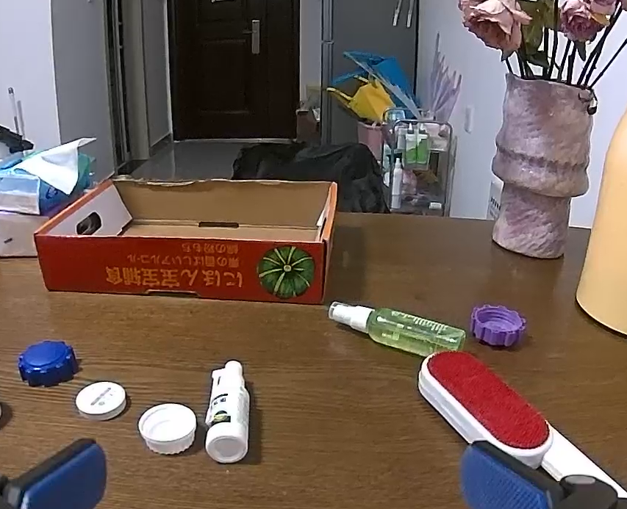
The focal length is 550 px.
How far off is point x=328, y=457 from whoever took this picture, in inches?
approx. 14.1 inches
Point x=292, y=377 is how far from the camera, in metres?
approx. 0.444 metres
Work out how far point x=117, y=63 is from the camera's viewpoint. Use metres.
approx. 3.645 metres
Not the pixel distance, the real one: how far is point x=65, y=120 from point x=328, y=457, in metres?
approx. 2.933 metres
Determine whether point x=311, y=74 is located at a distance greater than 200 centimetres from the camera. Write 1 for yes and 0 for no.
1
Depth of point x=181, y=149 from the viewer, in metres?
approx. 4.537 metres
